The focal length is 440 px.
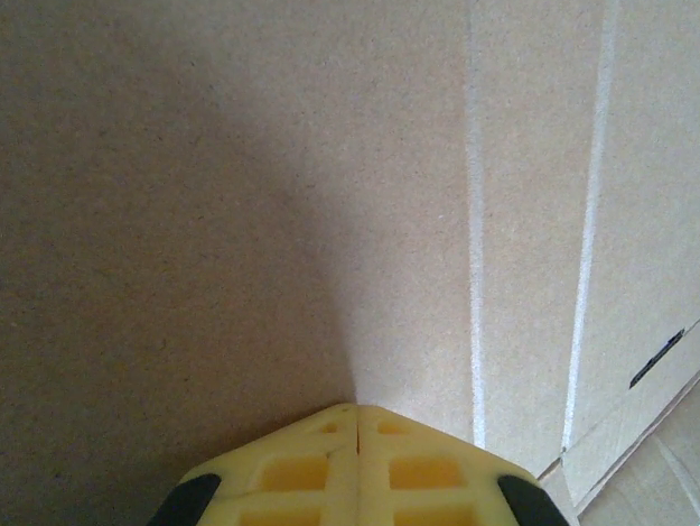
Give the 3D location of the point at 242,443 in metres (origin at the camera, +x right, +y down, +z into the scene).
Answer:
(-0.020, 0.034, 0.082)

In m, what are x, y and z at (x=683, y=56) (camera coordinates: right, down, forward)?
(0.107, -0.066, 0.142)

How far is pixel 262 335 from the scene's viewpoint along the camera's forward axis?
0.077m

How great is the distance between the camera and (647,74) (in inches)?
5.21

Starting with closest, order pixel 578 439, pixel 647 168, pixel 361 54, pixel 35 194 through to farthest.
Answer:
1. pixel 35 194
2. pixel 361 54
3. pixel 647 168
4. pixel 578 439

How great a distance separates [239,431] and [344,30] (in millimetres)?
72

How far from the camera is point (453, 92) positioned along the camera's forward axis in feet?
0.292

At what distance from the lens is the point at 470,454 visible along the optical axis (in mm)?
70

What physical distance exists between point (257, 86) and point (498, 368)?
0.103 m

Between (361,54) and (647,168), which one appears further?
(647,168)

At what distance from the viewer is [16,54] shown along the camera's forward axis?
49mm

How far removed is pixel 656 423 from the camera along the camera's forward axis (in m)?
0.270

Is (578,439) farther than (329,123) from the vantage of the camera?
Yes

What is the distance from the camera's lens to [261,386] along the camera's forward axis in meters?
0.080

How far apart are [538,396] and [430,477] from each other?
94mm

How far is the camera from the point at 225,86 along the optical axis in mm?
63

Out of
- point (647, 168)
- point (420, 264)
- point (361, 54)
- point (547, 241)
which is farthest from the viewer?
point (647, 168)

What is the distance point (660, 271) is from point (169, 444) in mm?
202

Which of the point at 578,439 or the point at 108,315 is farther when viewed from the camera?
the point at 578,439

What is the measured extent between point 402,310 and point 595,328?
10.4 cm

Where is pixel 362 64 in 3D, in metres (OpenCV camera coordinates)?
(0.002, -0.034, 0.075)

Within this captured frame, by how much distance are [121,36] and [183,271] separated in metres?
0.031

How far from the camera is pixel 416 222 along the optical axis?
0.093 m
